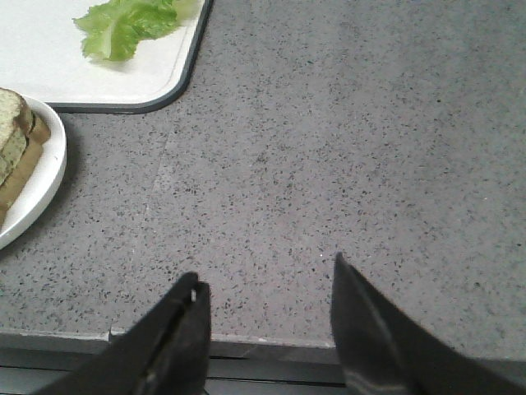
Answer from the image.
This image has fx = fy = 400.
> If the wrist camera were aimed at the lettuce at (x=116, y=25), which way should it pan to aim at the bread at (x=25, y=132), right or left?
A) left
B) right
A
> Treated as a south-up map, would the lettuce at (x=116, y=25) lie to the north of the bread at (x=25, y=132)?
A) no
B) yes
A
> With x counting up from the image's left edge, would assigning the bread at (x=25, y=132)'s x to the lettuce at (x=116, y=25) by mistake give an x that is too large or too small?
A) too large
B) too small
B
